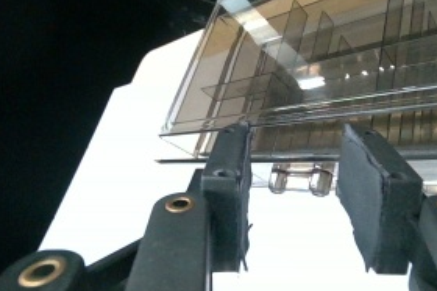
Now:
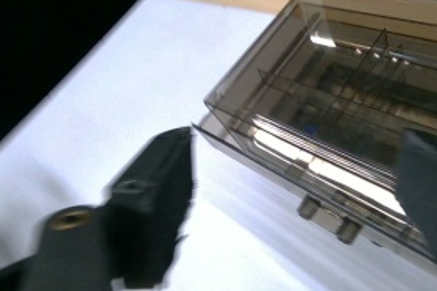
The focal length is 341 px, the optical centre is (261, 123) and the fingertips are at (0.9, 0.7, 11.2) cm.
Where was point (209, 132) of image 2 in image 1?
[173, 159]
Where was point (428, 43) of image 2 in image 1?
out of view
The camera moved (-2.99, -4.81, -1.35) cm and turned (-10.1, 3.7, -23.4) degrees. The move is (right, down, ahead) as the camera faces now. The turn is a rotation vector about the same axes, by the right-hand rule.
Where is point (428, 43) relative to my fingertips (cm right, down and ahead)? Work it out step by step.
Match in image 1: out of view, so can't triangulate
Estimated depth ≈ 23.9 cm
Right of the camera = (x - centre x) * depth / focal length = (428 - 261) * 23.9 / 341 = 11.7 cm
Down from the camera = (y - centre y) * depth / focal length = (43 - 123) * 23.9 / 341 = -5.6 cm
Offset = (right, down, depth) - fingertips = (11.7, -5.6, 23.9) - (0.9, 0.7, 11.2) = (10.8, -6.3, 12.7) cm
Between the fingers? no
